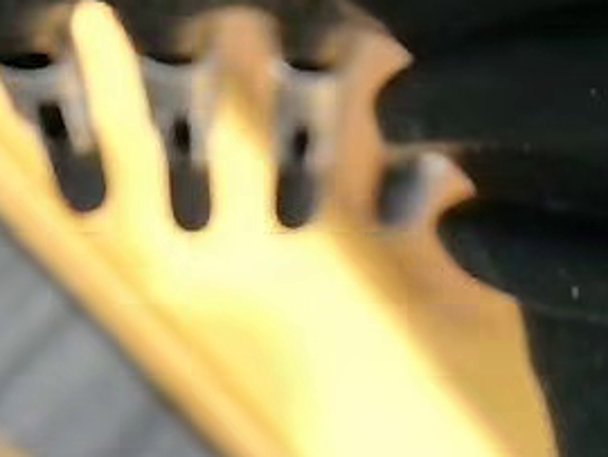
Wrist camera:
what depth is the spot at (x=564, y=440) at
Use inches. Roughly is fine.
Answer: 3 in
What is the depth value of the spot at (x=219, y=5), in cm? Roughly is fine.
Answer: 11 cm
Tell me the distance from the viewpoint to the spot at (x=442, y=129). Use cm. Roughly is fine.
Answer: 7 cm
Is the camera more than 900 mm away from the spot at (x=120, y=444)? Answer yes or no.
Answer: No
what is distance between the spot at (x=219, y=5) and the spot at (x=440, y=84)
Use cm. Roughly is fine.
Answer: 5 cm
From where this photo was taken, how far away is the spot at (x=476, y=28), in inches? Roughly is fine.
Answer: 3 in
